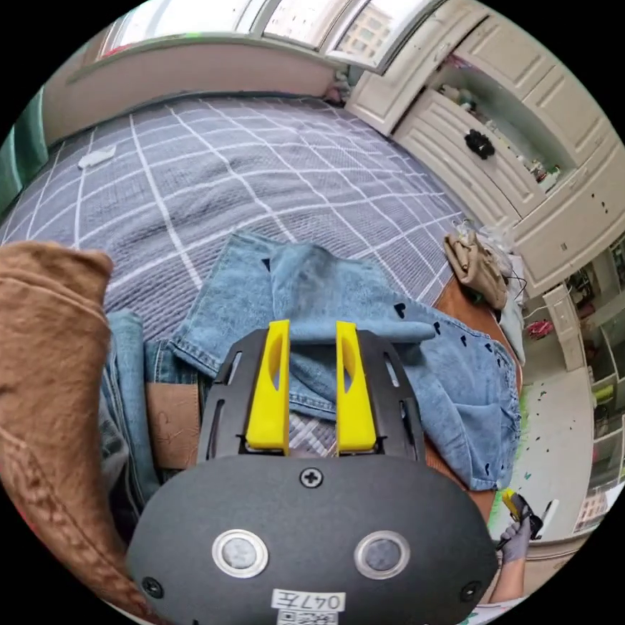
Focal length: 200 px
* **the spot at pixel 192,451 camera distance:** 33.8 cm
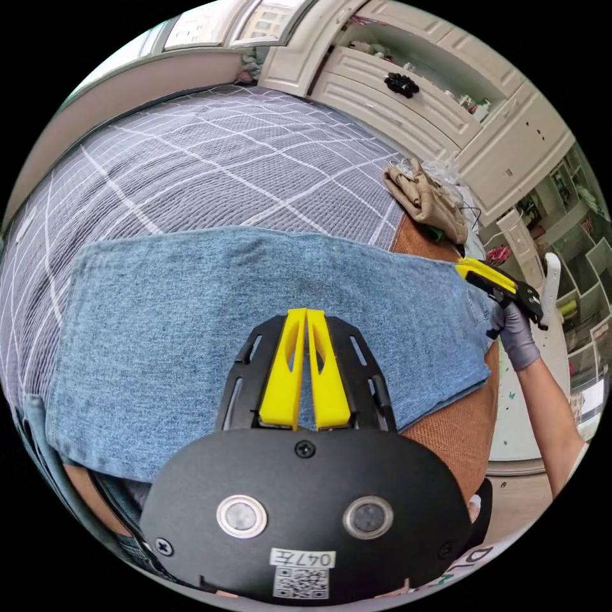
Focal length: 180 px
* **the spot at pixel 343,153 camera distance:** 102.1 cm
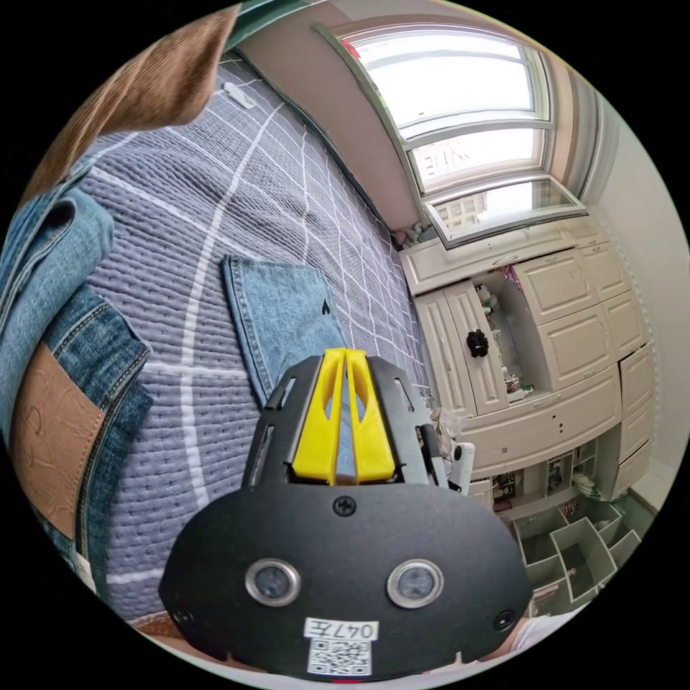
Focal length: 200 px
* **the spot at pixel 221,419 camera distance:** 34.9 cm
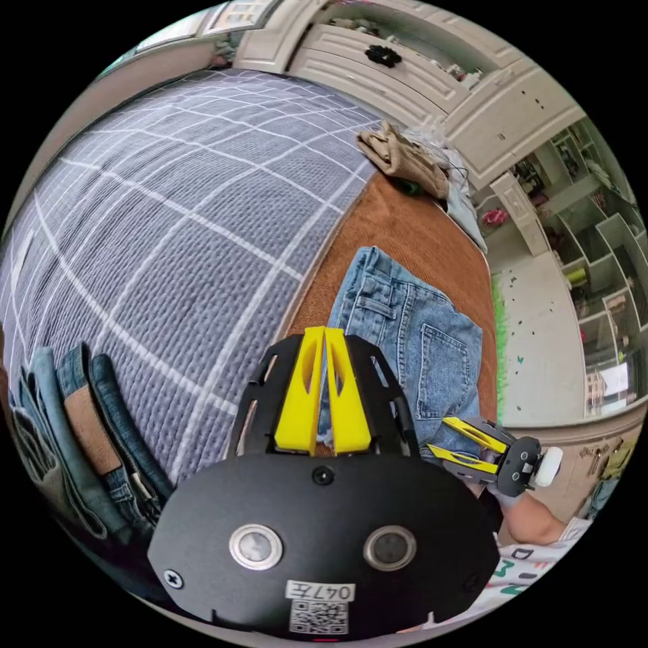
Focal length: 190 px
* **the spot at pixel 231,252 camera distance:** 47.5 cm
